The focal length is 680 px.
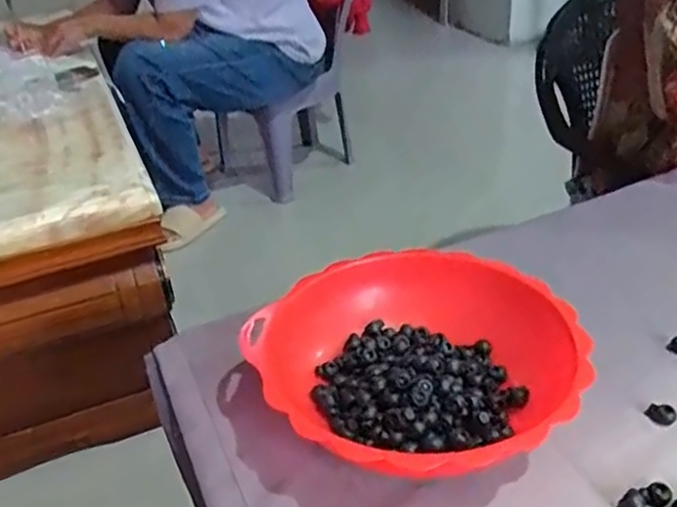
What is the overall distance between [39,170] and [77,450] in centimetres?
53.0

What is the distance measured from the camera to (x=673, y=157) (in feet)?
3.158

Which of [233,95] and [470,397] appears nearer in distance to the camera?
[470,397]

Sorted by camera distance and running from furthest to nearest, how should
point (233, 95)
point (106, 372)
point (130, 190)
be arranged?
point (233, 95)
point (106, 372)
point (130, 190)

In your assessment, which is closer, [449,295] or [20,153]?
[449,295]

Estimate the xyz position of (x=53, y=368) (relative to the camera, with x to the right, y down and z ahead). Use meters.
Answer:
(-0.492, 0.199, 1.161)

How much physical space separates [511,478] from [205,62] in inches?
59.94

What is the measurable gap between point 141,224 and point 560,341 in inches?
28.77

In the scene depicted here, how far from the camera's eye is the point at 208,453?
52.0 centimetres

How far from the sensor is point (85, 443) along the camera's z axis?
4.218 ft

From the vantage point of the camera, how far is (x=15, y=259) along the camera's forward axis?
1.025 m

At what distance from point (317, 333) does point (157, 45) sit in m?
1.385

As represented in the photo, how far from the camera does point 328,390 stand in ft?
1.794

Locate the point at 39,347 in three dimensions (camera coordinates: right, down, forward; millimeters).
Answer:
(-498, 157, 1120)

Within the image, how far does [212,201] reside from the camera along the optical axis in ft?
6.847

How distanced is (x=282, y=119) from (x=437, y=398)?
160.8 centimetres

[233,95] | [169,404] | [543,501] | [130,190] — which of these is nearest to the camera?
[543,501]

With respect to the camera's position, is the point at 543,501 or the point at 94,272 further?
the point at 94,272

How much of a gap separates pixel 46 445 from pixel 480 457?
42.17 inches

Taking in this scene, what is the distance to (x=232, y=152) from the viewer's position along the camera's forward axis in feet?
8.153

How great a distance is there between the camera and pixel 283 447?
0.524 metres

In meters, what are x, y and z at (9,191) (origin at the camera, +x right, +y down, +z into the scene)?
(-0.541, -0.101, 1.103)

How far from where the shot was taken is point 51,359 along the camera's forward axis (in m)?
1.148
